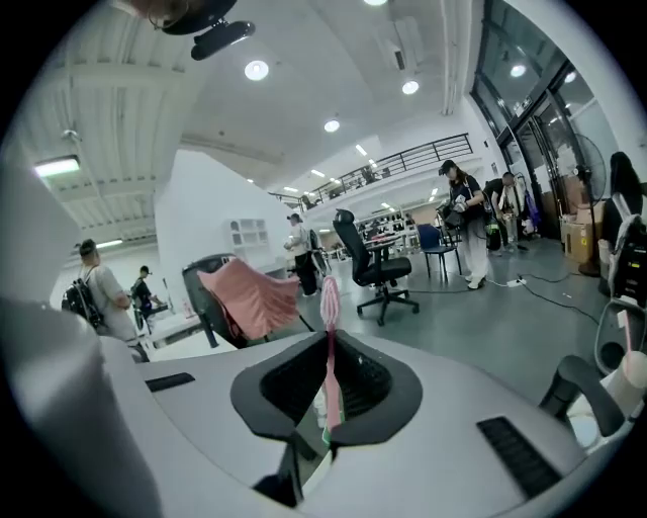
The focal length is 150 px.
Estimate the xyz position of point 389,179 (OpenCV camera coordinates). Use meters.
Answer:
(2.005, -2.724, 4.761)

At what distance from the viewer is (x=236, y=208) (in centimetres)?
301.6

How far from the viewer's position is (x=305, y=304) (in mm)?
2423

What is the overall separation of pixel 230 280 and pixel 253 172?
766.7 cm

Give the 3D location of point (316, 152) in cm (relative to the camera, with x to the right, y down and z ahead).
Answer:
(-62.6, -451.3, 572.3)

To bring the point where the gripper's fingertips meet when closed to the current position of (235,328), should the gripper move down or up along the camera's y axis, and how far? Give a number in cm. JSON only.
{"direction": "down", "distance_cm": 51.4}

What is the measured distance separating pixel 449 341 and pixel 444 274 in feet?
4.497

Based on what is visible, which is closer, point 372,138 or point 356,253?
point 356,253

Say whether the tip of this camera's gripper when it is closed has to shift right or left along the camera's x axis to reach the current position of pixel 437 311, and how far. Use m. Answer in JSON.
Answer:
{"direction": "right", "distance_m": 0.985}

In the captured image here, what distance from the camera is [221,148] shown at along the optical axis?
4386 mm

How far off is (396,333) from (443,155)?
5713mm

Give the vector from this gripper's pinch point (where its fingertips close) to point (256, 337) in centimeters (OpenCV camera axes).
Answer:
(-54.8, 52.9, 88.0)

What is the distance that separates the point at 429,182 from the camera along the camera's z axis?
4.531 metres

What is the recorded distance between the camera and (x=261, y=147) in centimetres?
511.2

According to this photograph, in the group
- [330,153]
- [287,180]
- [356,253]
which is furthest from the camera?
[287,180]

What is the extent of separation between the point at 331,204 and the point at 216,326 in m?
5.773

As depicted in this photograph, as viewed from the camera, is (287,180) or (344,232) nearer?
(344,232)

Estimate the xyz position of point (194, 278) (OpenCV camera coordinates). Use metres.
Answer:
(-1.656, 0.246, 1.476)

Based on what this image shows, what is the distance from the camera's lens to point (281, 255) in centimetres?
385.8

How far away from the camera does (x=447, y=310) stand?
1.163 m

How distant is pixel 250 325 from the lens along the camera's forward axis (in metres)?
0.987

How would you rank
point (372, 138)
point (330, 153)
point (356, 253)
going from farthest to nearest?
point (330, 153), point (372, 138), point (356, 253)

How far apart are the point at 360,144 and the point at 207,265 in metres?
6.526

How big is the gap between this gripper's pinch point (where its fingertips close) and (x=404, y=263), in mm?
1453

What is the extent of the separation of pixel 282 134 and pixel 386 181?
14.119 ft

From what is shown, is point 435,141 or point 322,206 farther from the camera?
point 322,206

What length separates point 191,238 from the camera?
6.664 feet
